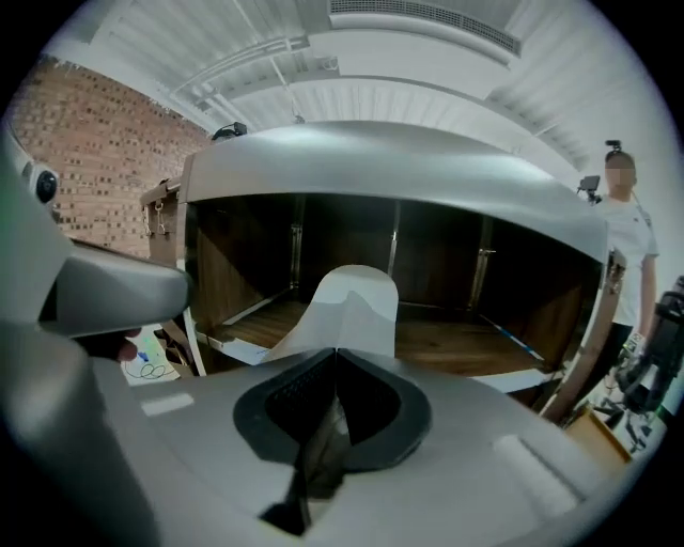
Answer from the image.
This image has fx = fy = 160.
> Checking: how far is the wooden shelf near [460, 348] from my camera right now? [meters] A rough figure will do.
0.27
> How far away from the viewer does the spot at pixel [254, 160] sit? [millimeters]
143
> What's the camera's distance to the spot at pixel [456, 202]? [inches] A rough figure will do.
5
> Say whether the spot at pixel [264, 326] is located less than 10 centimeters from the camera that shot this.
no
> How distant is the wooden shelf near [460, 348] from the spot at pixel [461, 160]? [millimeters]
342
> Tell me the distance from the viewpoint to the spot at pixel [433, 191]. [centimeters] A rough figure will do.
12
